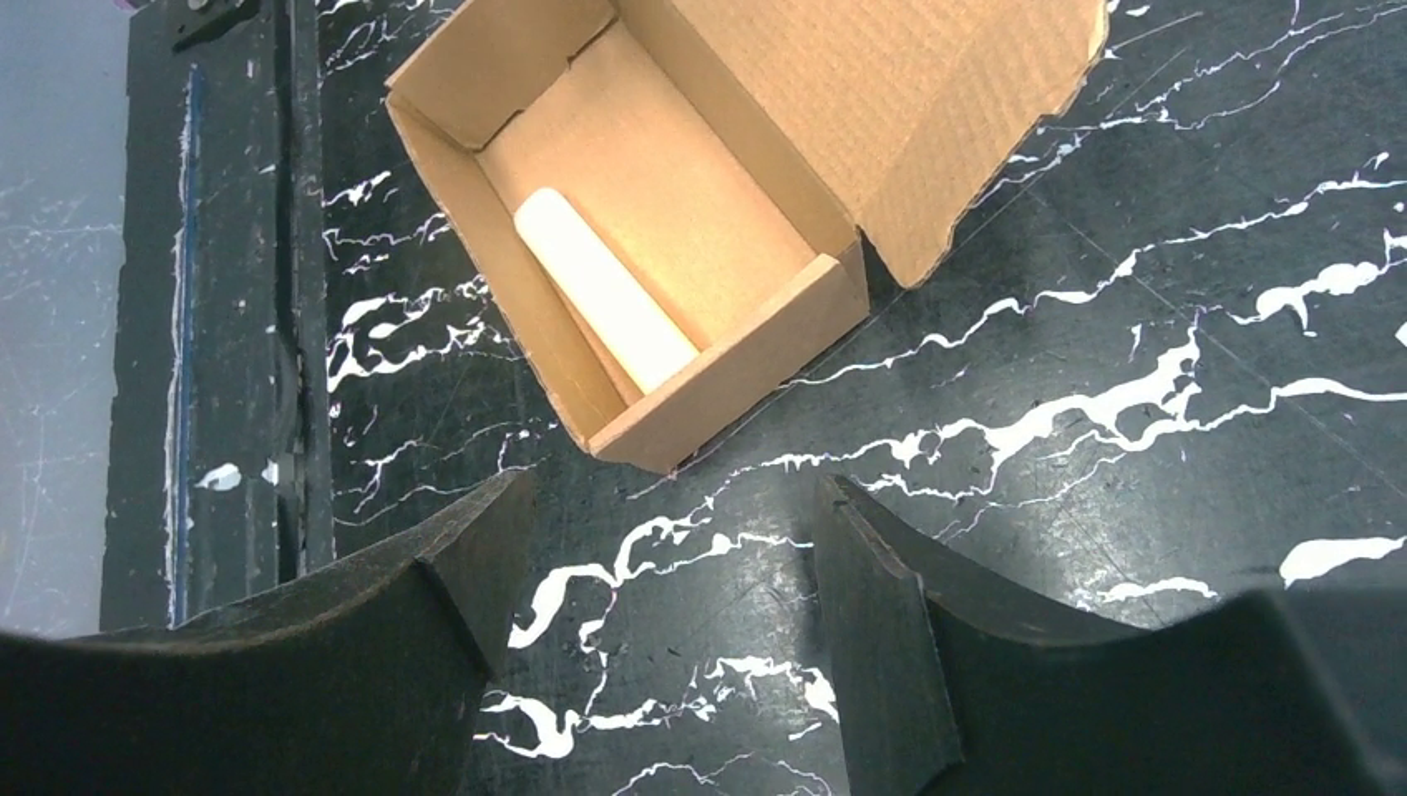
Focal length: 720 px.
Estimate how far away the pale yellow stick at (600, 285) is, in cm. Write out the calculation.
Physical size ≈ 2.3 cm
Edge pixels: (575, 307), (624, 266)
Apparent size = sqrt((624 - 575)^2 + (307 - 266)^2) = 64 px
Depth = focal length * physical size / apparent size = 720 * 2.3 / 64 = 25.9 cm
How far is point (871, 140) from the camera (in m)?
0.184
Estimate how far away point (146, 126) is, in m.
0.435
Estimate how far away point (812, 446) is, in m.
0.239
